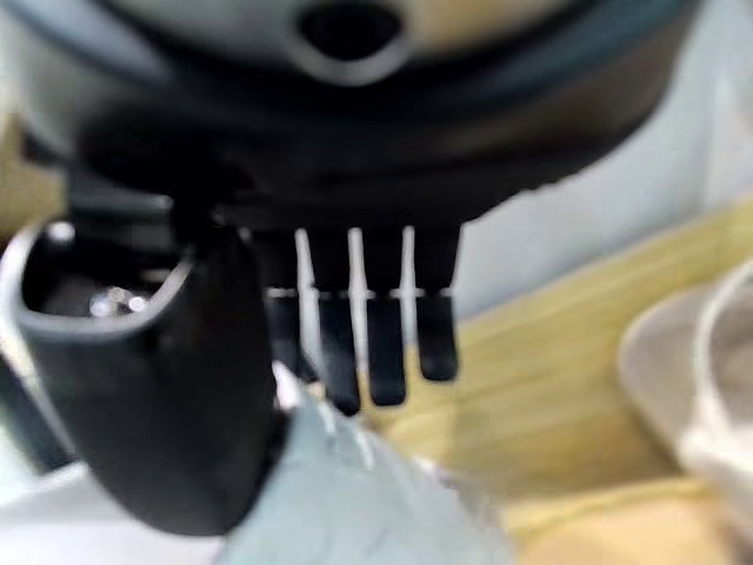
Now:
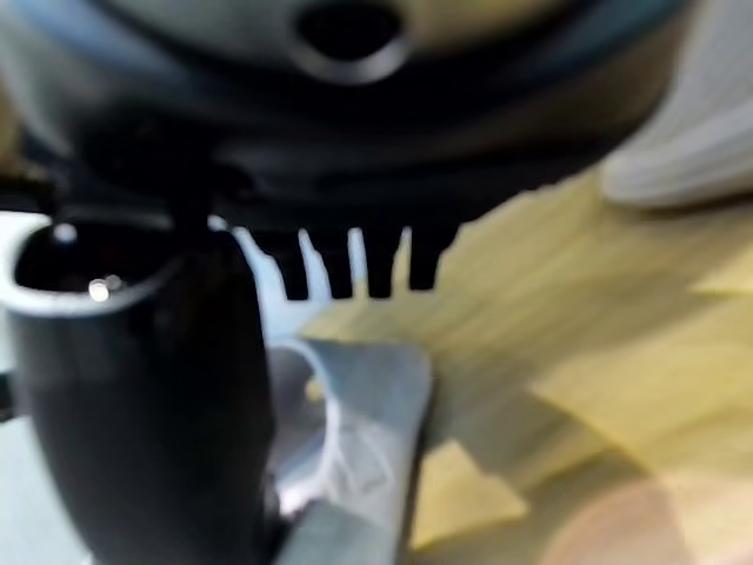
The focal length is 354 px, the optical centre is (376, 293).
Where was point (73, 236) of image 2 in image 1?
on the gripper
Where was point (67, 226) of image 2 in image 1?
on the gripper
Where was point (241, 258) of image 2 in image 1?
on the gripper
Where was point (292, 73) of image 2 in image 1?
on the gripper
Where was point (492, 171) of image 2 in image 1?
on the gripper
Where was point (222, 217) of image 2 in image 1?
on the gripper
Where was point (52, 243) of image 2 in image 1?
on the gripper
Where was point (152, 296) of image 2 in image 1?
on the gripper
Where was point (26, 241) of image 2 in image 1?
on the gripper
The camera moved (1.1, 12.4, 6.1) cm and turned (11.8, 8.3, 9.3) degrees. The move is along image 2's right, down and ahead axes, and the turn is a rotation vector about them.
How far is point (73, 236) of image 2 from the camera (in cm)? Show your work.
Match in image 1: it moves with the camera, so can't triangulate
Estimated depth ≈ 6.3 cm
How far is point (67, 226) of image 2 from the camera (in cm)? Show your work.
Match in image 1: it moves with the camera, so can't triangulate
Estimated depth ≈ 6.3 cm
